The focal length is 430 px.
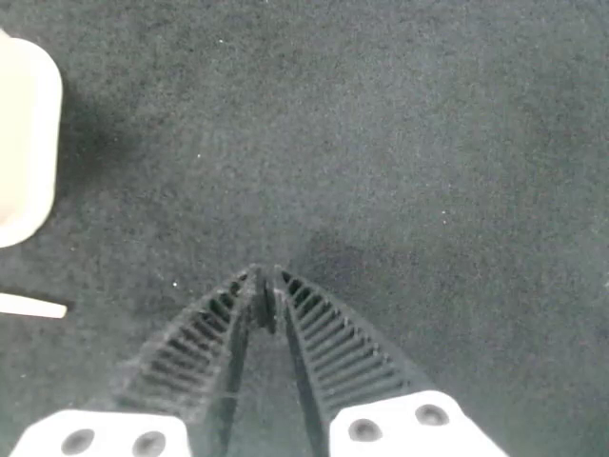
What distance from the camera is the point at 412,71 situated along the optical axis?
154 millimetres

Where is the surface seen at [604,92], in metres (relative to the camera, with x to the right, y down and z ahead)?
(0.110, -0.047, 0.156)

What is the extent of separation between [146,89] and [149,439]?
0.115 metres

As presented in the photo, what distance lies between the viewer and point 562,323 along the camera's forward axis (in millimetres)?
147

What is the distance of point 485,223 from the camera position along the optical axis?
0.489ft

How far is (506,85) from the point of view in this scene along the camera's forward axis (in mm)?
155

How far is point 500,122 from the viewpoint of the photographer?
15.3cm

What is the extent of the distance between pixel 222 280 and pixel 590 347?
0.414ft

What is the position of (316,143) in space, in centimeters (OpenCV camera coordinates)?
(0.6, -2.8, 15.0)

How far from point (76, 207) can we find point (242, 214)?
5.5 centimetres

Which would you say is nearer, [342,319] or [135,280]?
[342,319]

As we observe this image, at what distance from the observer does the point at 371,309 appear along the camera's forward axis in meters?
0.144

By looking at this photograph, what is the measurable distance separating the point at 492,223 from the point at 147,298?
0.119 metres

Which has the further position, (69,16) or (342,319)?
(69,16)

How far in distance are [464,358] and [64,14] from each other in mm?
181

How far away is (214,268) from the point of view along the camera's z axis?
14.4 cm

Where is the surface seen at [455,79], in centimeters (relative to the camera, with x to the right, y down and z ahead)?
(5.5, -5.1, 15.4)

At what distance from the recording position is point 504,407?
143mm

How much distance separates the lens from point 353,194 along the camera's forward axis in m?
0.148

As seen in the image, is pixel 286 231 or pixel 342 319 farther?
pixel 286 231
